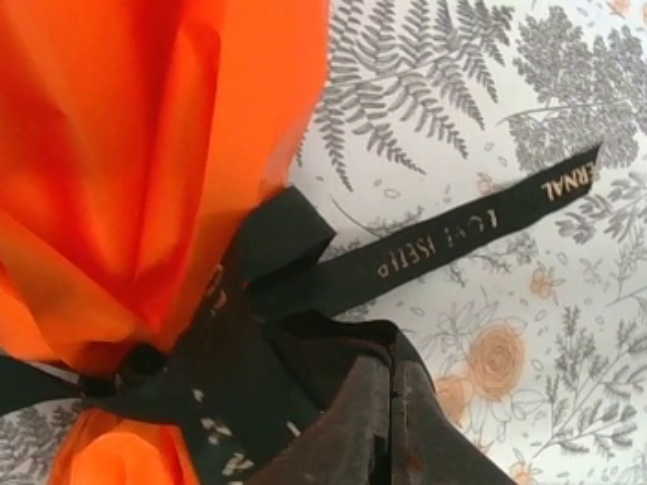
What is the distance between the surface at <282, 105> and the surface at <412, 37>, measured point to point? Measure in inches. No need to be exact.
5 inches.
How far is it from the surface at <153, 300> over to the surface at <274, 65>? Measure in inches. No need to be exact.
3 inches.
Depth reading at the surface at <274, 65>? Measure in inches. No need to be exact.
9 inches.
For this image, is the surface at <153, 300> less than 19 inches away from the camera? True or false?
True.
From the camera's point of view, is the surface at <282, 105> or the surface at <412, 37> farther away?
The surface at <412, 37>.
